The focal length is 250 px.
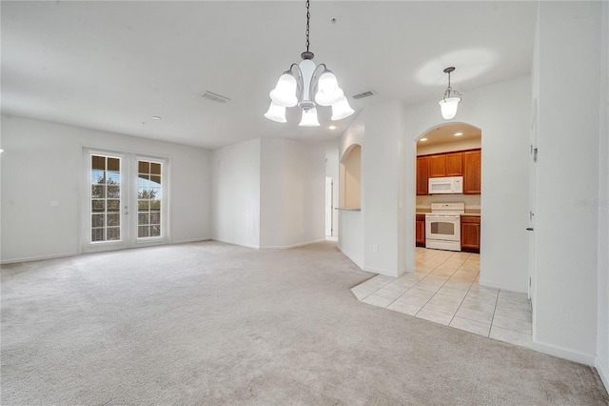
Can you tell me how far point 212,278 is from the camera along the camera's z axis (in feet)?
13.1

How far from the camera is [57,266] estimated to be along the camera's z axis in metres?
4.71

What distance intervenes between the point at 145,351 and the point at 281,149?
17.2 feet

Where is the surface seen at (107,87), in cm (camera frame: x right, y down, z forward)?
(-288, -169, 369)

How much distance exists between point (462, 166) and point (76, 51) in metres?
7.48

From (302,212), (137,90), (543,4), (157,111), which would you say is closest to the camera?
(543,4)

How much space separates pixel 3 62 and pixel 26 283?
2986 mm

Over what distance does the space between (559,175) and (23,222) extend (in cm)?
818

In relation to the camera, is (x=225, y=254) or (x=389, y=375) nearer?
(x=389, y=375)

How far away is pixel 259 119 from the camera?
16.9ft

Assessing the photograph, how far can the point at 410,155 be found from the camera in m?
4.30

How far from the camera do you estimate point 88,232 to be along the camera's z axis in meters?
5.91

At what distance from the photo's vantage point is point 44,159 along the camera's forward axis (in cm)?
527

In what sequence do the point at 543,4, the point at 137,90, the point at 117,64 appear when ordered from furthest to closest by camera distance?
the point at 137,90
the point at 117,64
the point at 543,4

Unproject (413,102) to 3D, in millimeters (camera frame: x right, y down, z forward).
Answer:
(1788, -1647, 4152)

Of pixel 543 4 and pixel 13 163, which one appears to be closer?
pixel 543 4

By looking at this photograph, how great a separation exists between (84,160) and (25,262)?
2.35 m

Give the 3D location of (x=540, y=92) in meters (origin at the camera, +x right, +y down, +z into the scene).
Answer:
(1.87, -0.87, 2.01)

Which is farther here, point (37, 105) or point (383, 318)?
point (37, 105)

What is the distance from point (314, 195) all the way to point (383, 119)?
360 centimetres

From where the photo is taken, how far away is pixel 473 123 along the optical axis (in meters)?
3.72

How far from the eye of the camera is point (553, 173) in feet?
6.49

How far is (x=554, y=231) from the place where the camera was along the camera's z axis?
198 cm
